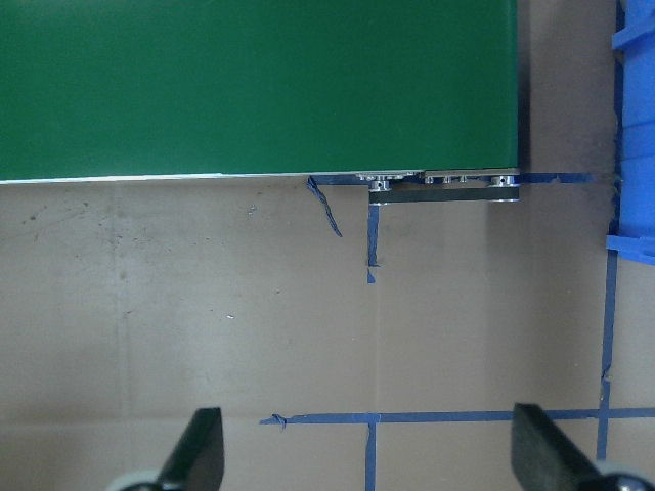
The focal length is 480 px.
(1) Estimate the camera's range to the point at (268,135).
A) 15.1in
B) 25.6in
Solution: A) 15.1in
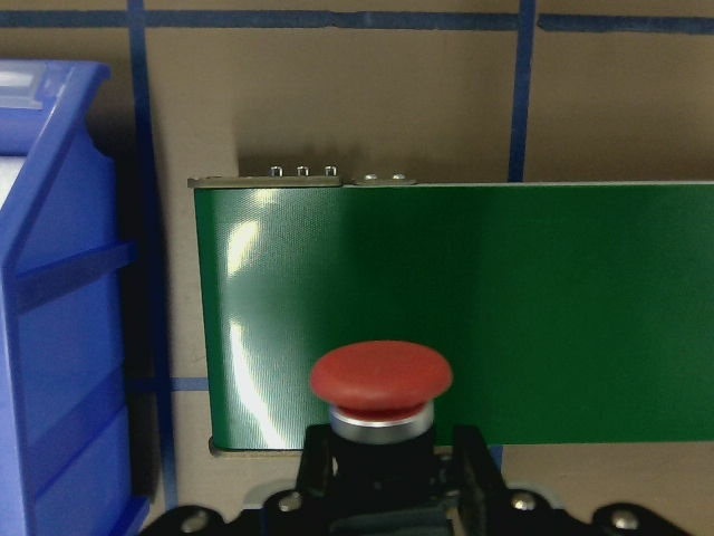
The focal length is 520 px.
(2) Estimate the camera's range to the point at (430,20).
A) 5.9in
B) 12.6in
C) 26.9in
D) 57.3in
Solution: B) 12.6in
